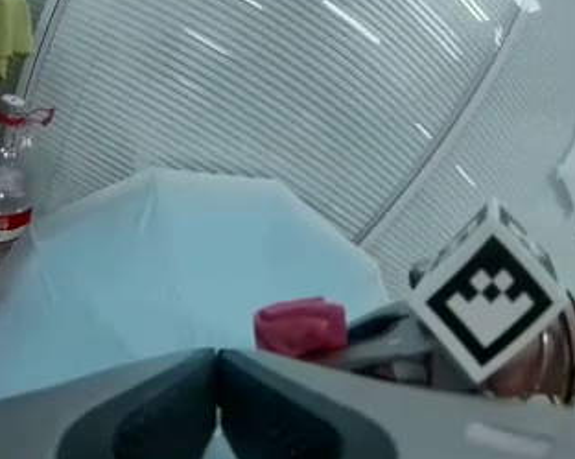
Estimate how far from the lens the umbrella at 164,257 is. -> 0.376 m
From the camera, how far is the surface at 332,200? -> 0.832 m
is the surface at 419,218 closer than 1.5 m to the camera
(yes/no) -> yes
